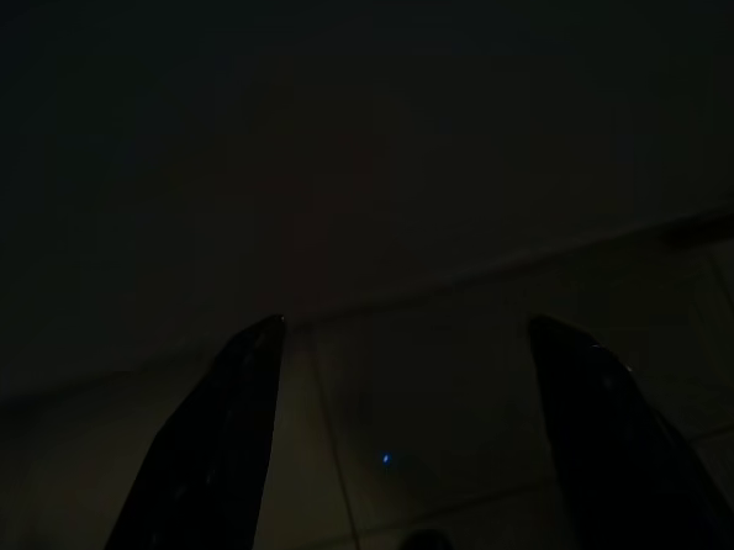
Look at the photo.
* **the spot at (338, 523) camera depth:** 0.637m
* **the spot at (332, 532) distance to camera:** 0.635m
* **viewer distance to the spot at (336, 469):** 0.651m
